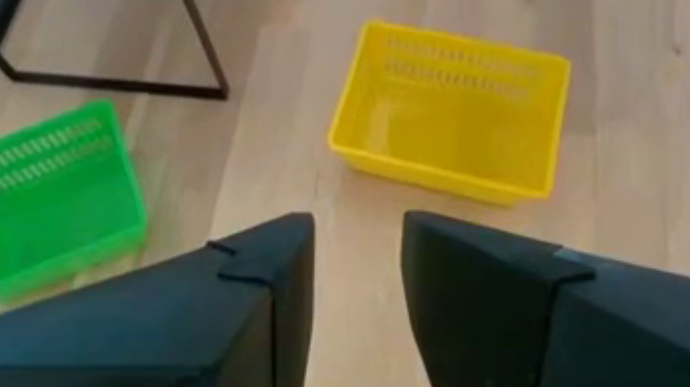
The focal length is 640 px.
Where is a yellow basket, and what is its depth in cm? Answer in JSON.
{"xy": [445, 125], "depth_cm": 51.5}
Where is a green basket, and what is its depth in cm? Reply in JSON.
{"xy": [34, 206], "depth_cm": 51.9}
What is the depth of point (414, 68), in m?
0.52
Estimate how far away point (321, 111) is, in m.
0.54
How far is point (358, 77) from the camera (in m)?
0.49
